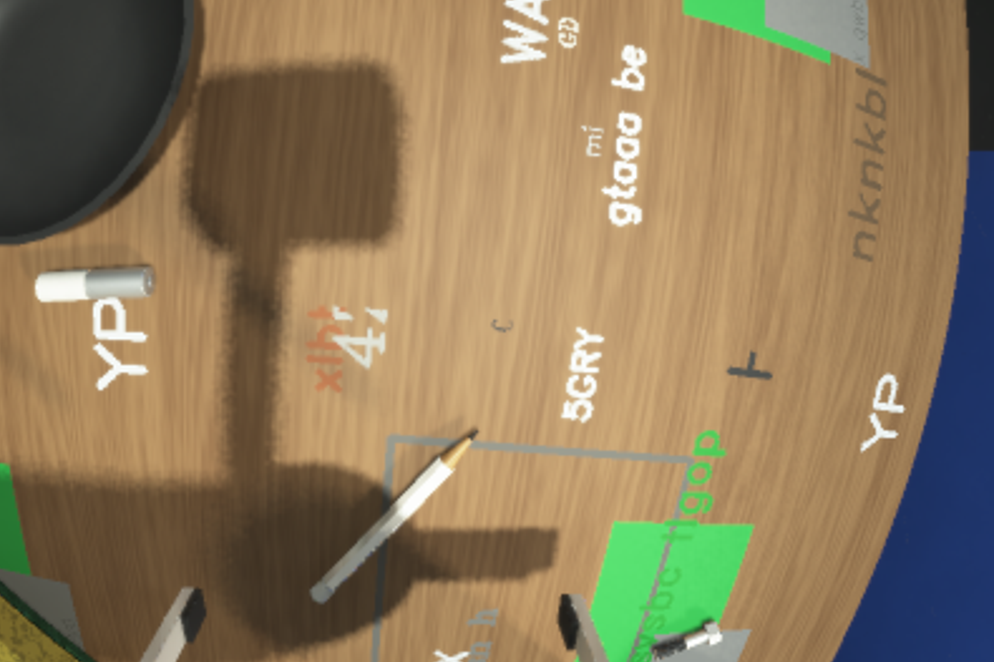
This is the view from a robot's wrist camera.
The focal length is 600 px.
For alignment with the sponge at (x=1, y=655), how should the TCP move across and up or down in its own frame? Left by 17.0 centimetres; down by 5.6 centimetres
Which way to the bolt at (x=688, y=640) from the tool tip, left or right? Right
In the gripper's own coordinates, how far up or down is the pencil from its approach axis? Up by 0.8 centimetres
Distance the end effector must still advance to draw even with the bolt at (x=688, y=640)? 4.2 centimetres
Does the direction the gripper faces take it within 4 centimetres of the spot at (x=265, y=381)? No
